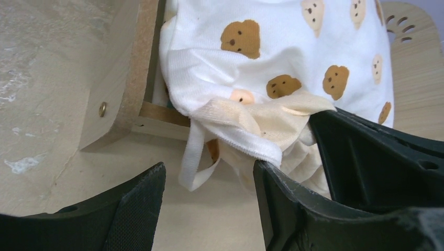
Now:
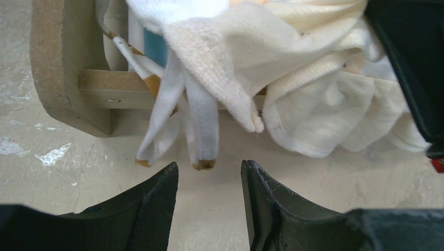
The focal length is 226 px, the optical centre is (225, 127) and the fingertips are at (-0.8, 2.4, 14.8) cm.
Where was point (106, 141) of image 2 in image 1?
[84, 155]
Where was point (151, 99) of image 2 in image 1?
[171, 129]
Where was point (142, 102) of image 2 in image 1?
[158, 130]
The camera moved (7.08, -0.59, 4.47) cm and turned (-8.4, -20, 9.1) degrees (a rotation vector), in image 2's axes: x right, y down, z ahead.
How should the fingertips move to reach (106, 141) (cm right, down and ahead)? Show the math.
Match in image 1: (84, 155)
Lens distortion: small
Without the rotation = (84, 155) rotated by (8.4, 20, -9.1) degrees = (181, 133)
Parallax in x = 181 - 106 = 75 px
Pixels from centre = 181 - 225 = -44 px
Depth = (focal length * move right - pixels from centre * move ahead) / parallax = (226 * 7.08 - (-44) * 4.47) / 75 = (1600.08 - (-196.68)) / 75 = 1796.76 / 75 = 24.0 cm
Right of the camera ≈ -12.8 cm
Down from the camera ≈ 1.5 cm
From the fingertips = (right, down, depth) - fingertips = (-12.8, 1.5, 24.0) - (-0.8, 2.4, 14.8) = (-12.0, -0.9, 9.2) cm
Between the fingers? no
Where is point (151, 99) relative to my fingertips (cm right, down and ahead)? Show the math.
Match in image 1: (171, 129)
Lens distortion: small
Without the rotation = (171, 129) rotated by (8.4, 20, -9.1) degrees = (249, 98)
Parallax in x = 249 - 151 = 98 px
Pixels from centre = 249 - 225 = 24 px
Depth = (focal length * move right - pixels from centre * move ahead) / parallax = (226 * 7.08 - 24 * 4.47) / 98 = (1600.08 - 107.28) / 98 = 1492.8 / 98 = 15.2 cm
Right of the camera = (x - centre x) * depth / focal length = (151 - 225) * 15.2 / 226 = -5.0 cm
Down from the camera = (y - centre y) * depth / focal length = (99 - 127) * 15.2 / 226 = -1.9 cm
From the fingertips = (right, down, depth) - fingertips = (-5.0, -1.9, 15.2) - (-0.8, 2.4, 14.8) = (-4.2, -4.3, 0.4) cm
Between the fingers? no
